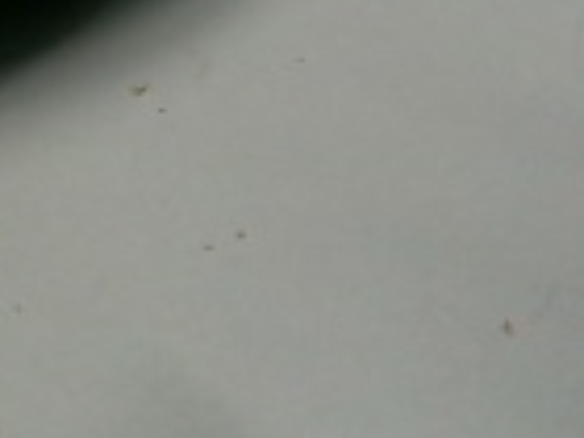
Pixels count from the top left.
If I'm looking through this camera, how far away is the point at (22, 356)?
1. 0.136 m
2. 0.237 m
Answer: 1. 0.136 m
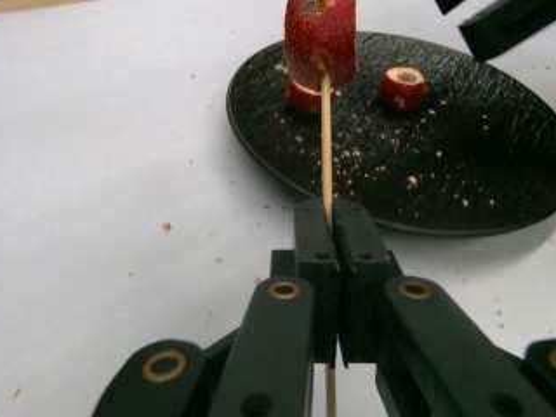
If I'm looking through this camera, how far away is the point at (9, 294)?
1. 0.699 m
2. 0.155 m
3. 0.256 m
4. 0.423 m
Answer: 2. 0.155 m
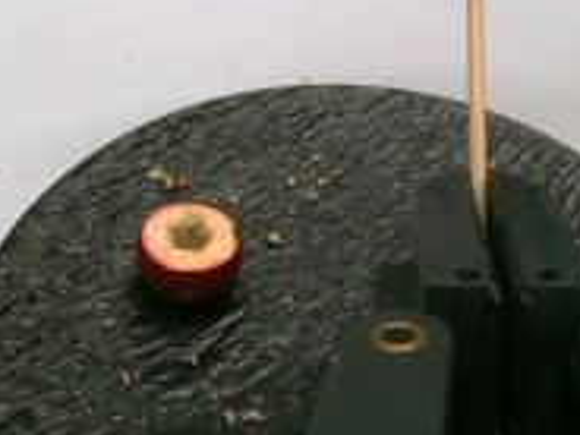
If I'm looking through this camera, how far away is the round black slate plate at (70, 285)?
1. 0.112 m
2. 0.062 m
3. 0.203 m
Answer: 3. 0.203 m
